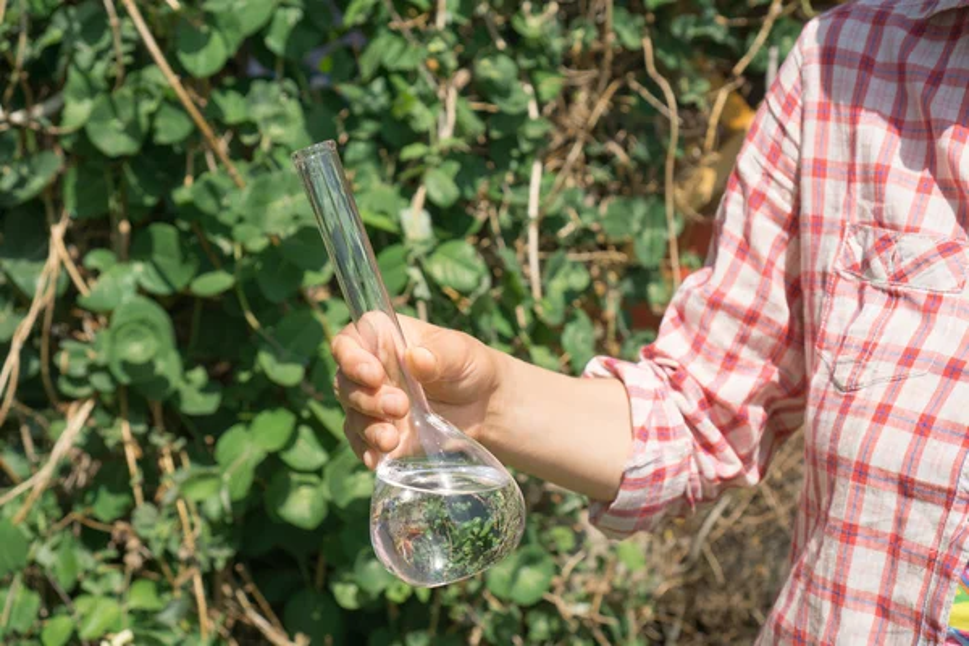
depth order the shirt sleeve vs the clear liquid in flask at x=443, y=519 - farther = shirt sleeve
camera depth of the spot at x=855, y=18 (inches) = 41.1
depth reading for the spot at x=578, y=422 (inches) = 42.5
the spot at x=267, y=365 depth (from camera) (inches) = 56.8
